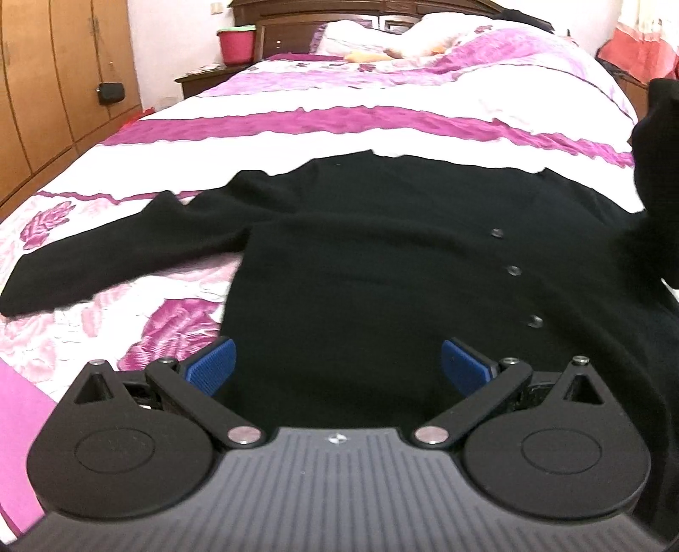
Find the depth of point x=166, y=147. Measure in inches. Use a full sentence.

The estimated depth of point x=166, y=147 from the camera is 19.7 inches.

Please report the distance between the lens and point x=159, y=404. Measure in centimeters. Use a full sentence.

The depth of point x=159, y=404 is 8.1 centimeters.

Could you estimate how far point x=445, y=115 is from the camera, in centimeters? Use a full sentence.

Looking through the camera, point x=445, y=115 is about 61.8 centimeters away.

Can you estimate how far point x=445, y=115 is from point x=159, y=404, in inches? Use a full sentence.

The direct distance between point x=159, y=404 and point x=445, y=115 works out to 28.3 inches.

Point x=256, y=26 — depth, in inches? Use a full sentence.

In this image, the depth of point x=256, y=26 is roughly 61.3 inches.

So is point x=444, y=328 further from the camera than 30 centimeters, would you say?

Nope.

